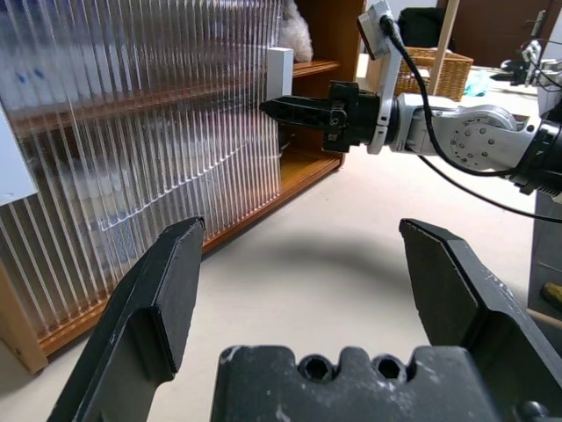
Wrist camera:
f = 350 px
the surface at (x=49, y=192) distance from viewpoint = 0.203 meters
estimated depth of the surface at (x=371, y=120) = 0.323 meters
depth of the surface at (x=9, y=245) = 0.194 meters
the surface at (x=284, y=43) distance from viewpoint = 0.421 meters
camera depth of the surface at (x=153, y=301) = 0.068 meters
